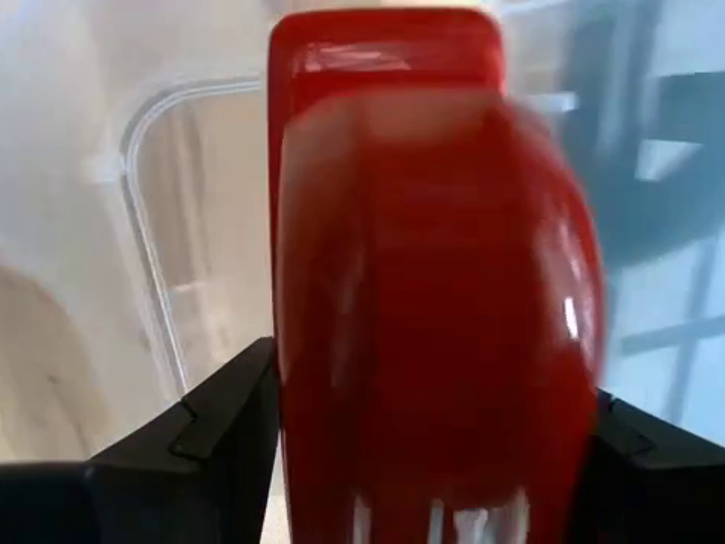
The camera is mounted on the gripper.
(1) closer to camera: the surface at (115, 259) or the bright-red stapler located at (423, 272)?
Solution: The bright-red stapler located at (423, 272).
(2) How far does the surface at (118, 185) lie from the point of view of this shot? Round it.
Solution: 13 cm.
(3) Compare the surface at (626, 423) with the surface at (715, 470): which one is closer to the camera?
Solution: The surface at (715, 470).
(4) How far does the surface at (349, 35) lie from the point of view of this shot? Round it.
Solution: 9 cm.
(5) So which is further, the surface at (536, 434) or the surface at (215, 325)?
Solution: The surface at (215, 325).
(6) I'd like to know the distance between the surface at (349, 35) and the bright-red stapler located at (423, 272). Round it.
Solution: 5 cm.
